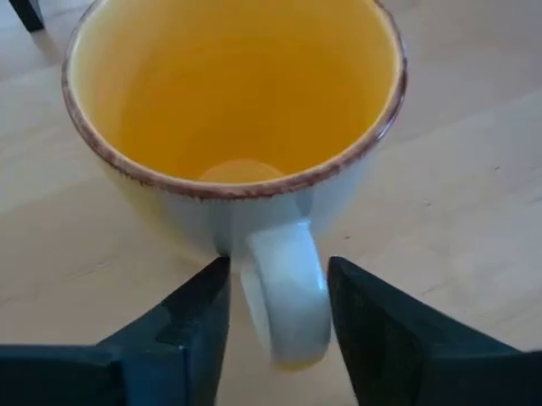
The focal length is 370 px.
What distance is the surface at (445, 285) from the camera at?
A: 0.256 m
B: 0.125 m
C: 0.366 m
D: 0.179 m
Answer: D
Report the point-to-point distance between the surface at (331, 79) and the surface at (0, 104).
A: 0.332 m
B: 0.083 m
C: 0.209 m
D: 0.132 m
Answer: C
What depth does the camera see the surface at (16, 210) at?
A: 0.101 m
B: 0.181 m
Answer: B
